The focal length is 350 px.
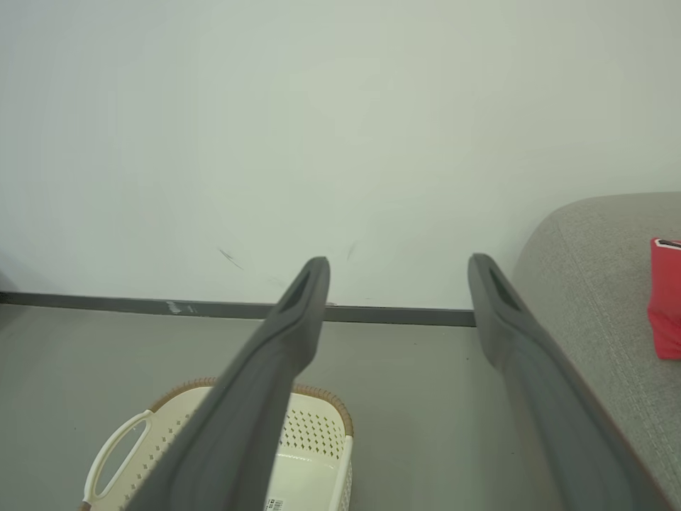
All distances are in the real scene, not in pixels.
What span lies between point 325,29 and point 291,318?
46.1 centimetres

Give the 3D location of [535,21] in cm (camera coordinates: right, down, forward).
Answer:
(22.2, -26.8, 36.9)

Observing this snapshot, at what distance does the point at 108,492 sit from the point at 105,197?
506mm

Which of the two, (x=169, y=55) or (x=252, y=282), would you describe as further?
(x=252, y=282)

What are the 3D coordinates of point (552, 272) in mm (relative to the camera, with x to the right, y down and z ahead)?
(235, 18, 364)

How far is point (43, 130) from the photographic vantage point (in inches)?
25.36

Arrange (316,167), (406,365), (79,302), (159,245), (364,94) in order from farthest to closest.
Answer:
(79,302) → (159,245) → (406,365) → (316,167) → (364,94)

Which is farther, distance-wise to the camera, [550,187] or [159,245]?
[159,245]

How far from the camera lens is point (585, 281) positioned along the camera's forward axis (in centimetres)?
31.0

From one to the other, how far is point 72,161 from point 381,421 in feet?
2.333

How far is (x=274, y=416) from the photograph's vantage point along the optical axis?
7.4 cm

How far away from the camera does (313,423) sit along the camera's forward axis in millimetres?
503

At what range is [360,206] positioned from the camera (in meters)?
0.579

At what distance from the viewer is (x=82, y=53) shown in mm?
539

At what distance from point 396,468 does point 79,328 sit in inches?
32.21

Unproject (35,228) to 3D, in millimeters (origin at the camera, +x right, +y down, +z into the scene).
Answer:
(-656, -59, 810)

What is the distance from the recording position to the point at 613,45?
359 millimetres

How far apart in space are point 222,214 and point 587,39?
1.974ft

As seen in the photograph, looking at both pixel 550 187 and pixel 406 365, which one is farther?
pixel 406 365

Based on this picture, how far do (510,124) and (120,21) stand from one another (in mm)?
548

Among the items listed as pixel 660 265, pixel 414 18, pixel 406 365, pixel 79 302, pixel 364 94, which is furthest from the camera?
pixel 79 302

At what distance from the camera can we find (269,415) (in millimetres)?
71

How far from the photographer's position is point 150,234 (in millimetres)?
738
